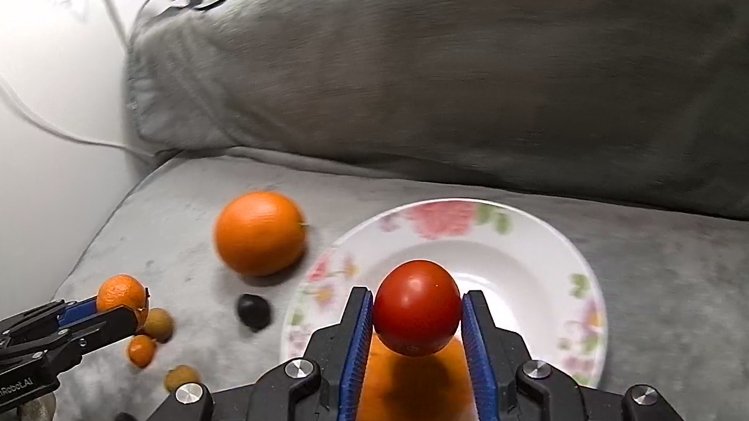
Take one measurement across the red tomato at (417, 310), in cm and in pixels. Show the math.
True size ~ 3.3 cm
Edge pixels: (417, 259), (417, 356)
Apparent size = 356 - 259 = 97 px
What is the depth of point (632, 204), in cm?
25.5
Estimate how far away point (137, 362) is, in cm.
21.8
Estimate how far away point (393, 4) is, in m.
0.214
